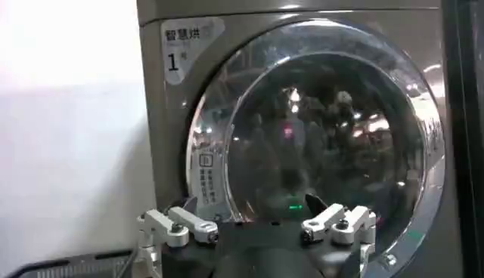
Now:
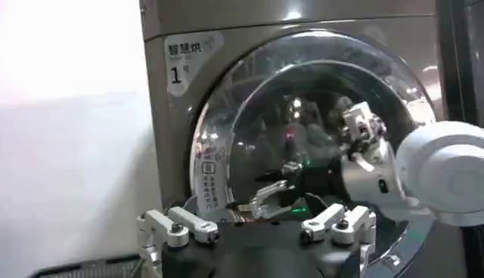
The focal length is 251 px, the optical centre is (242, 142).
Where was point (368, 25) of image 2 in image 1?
[373, 17]
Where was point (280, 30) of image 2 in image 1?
[281, 18]
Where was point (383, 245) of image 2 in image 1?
[381, 244]
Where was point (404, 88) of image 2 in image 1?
[409, 83]
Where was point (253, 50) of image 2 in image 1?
[253, 39]
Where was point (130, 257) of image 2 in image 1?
[121, 253]
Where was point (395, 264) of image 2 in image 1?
[391, 263]
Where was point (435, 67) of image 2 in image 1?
[440, 66]
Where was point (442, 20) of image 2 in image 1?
[447, 16]
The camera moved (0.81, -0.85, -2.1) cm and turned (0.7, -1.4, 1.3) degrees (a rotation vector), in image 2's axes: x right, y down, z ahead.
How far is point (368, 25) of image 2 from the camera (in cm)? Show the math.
In image 1: (373, 17)
Lens distortion: small
Without the rotation = (373, 17) rotated by (-0.7, 1.4, -1.3) degrees = (377, 16)
Shift in x = 377 - 368 = 9 px, too small to triangulate
Estimated depth ≈ 52.6 cm
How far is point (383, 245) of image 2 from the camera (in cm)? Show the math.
In image 1: (381, 244)
Lens distortion: small
Without the rotation = (381, 244) rotated by (-0.7, 1.4, -1.3) degrees = (392, 246)
Shift in x = 392 - 383 = 9 px, too small to triangulate
Estimated depth ≈ 51.3 cm
